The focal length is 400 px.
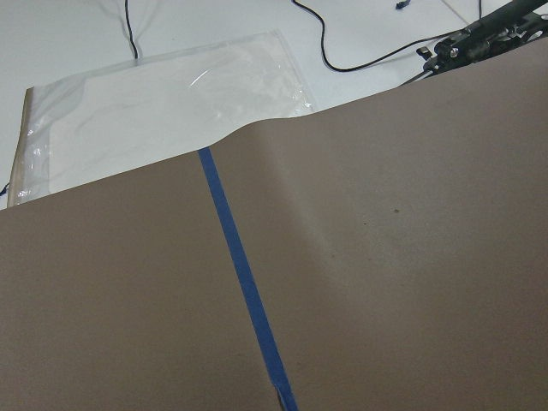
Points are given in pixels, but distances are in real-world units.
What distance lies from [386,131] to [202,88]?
294mm

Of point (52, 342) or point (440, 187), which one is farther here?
point (440, 187)

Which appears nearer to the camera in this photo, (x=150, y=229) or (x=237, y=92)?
(x=150, y=229)

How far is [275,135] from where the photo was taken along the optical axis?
34.1 cm

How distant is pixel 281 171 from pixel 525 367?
20.8 cm

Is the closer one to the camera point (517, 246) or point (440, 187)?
point (517, 246)

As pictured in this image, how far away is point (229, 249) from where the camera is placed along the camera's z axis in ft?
0.950

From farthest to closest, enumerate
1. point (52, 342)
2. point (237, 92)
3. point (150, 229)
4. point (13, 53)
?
point (13, 53)
point (237, 92)
point (150, 229)
point (52, 342)

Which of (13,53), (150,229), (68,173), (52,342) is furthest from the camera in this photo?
(13,53)

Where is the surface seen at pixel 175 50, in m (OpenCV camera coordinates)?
(-0.146, -0.231, 0.585)

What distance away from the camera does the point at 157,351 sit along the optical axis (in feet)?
0.840

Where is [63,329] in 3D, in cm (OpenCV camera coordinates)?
(-14.2, 8.2, 26.9)

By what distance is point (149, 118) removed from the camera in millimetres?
513

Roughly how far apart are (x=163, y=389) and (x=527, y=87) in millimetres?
379

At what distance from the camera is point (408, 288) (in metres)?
0.265

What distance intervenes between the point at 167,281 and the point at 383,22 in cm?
50.6

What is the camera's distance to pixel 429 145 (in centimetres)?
32.6

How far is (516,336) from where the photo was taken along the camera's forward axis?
24.3cm

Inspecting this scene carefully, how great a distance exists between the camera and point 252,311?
0.264 m

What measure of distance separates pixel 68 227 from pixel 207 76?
1.038 ft

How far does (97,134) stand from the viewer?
0.505 meters

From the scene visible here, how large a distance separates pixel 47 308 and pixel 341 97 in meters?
0.402

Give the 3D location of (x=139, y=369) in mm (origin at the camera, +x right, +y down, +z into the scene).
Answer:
(-85, 102, 251)
